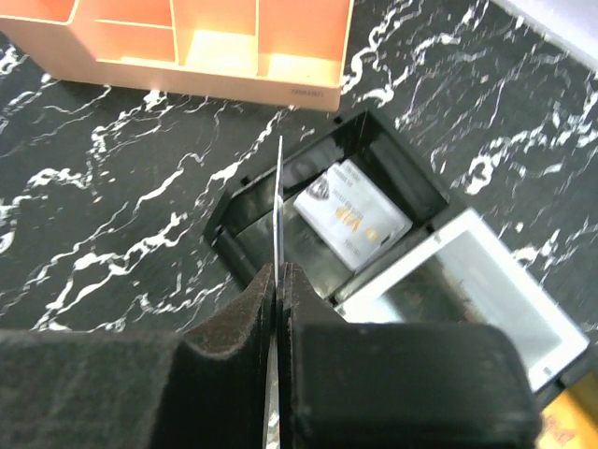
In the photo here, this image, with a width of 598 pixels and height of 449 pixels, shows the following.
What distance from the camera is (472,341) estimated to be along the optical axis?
1.31 inches

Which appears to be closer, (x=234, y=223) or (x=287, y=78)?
(x=234, y=223)

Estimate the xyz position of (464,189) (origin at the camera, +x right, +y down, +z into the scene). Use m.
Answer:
(0.162, -0.038, 0.358)

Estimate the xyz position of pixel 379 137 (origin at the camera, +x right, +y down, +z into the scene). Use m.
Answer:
(0.067, -0.075, 0.305)

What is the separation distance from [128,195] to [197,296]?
0.128 metres

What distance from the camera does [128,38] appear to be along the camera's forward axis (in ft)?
1.189

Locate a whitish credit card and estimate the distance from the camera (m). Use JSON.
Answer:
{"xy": [354, 225], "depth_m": 0.339}

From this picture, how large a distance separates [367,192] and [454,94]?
14.9cm

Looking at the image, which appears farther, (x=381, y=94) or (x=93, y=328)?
(x=381, y=94)

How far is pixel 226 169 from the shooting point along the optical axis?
0.373 m

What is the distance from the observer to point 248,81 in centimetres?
35.9

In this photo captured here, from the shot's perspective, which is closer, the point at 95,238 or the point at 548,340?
the point at 548,340

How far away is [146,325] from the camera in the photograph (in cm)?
33.7

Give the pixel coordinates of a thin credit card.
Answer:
(281, 200)

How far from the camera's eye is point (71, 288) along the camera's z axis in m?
0.349

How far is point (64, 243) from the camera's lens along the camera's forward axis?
1.183ft

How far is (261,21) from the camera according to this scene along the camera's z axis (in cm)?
34.8

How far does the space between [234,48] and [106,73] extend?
0.447ft

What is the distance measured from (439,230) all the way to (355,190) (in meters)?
0.101
